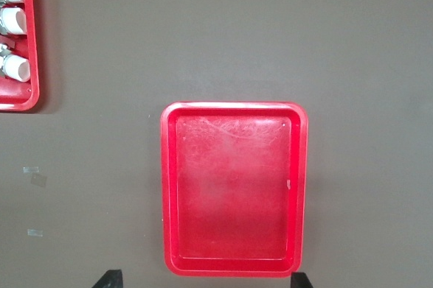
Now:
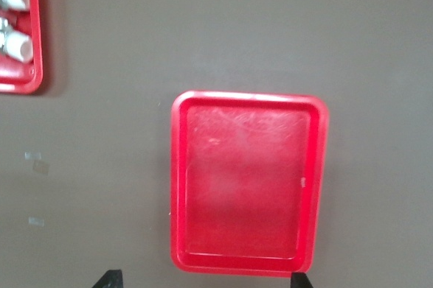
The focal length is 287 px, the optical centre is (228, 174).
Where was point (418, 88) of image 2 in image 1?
[392, 91]
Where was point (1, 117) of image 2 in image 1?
[0, 134]
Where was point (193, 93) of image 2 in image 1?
[181, 104]
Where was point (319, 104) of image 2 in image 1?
[299, 109]
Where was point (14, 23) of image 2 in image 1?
[12, 47]
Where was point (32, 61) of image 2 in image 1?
[29, 80]
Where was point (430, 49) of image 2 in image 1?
[400, 55]
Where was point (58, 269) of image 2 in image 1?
[57, 279]
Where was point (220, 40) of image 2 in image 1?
[203, 55]
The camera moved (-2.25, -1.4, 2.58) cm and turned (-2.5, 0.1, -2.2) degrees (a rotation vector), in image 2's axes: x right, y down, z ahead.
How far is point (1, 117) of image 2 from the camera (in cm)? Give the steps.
In image 1: (0, 134)
Lens distortion: small
Corrected for the turn = (0, 134) rotated by (2.5, -0.1, 2.2) degrees = (-1, 112)
Shift in y = 112 − 117 = -5 px, too small to triangulate
Depth ≈ 52.3 cm
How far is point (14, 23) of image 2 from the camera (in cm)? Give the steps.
In image 1: (12, 47)
Lens distortion: small
Corrected for the turn = (12, 47) rotated by (2.5, -0.1, 2.2) degrees = (12, 23)
Shift in x = 12 − 14 = -2 px, too small to triangulate
Depth ≈ 47.2 cm
